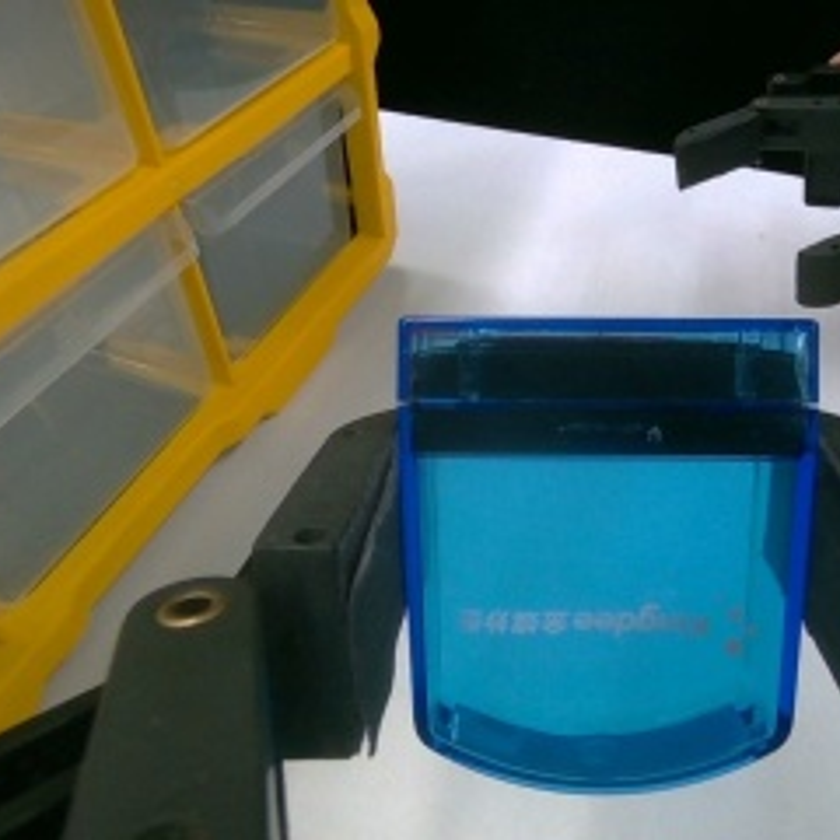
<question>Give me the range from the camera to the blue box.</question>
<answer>The depth of the blue box is 3.2 in.</answer>
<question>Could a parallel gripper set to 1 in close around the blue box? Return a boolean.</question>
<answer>false</answer>
